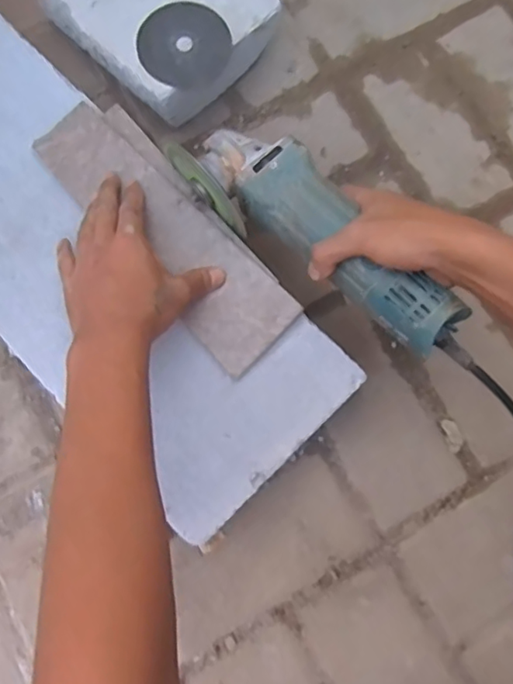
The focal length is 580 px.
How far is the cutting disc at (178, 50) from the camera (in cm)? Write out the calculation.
Opposite edges: (135, 44), (233, 44)
True size ≈ 9.4 cm
Size in the image = 233 − 135 = 98 px
Distance = focal length × true size / size in the image = 580 × 9.4 / 98 = 55.6 cm
